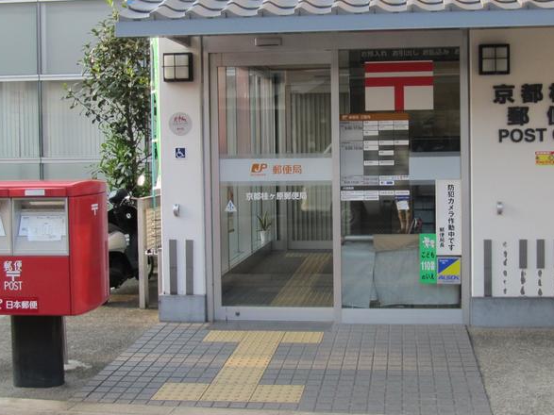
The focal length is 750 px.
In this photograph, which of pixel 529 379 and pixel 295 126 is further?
pixel 295 126

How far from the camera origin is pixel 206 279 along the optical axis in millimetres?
7505

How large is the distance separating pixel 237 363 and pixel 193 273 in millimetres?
1420

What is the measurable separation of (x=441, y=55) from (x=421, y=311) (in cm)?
248

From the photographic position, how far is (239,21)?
19.5ft

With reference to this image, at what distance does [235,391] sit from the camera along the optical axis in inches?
226

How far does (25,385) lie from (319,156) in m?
3.25

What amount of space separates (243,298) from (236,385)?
6.03ft

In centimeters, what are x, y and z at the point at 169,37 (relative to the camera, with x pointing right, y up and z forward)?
(-95, 151, 668)

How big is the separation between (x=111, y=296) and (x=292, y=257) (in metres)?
2.75

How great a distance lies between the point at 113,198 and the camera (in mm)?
8924

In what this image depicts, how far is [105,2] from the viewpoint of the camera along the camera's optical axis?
12061 mm

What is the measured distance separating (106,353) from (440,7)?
4135mm

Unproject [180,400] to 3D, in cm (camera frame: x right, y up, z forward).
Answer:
(-70, -141, 561)

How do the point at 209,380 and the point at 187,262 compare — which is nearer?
the point at 209,380

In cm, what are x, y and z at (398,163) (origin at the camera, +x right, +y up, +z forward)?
(117, 42, 716)

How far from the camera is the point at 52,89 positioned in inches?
495

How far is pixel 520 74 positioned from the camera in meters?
6.82

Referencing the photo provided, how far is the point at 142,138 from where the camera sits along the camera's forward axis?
955 cm

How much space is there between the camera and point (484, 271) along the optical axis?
22.9ft

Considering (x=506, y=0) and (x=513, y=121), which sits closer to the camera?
(x=506, y=0)
